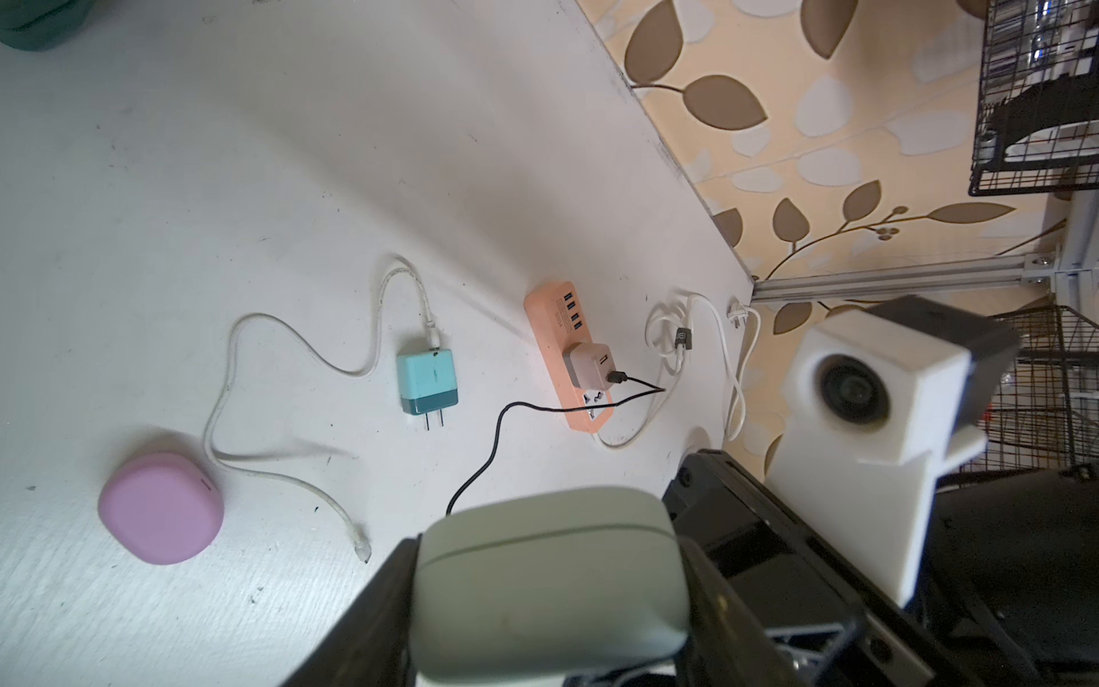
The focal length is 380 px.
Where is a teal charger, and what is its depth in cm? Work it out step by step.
Position in the image: (425, 370)
Edges: (423, 352), (431, 411)
Apparent size = √((431 − 423)² + (411 − 352)²) = 60 px
Physical size ≈ 4.4 cm
Depth = focal length × physical size ÷ apparent size = 380 × 4.4 ÷ 60 = 27.9 cm
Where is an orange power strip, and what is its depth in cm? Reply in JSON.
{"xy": [555, 313], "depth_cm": 38.5}
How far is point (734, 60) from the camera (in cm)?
46.6
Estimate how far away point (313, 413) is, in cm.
27.2
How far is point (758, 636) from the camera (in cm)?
6.4
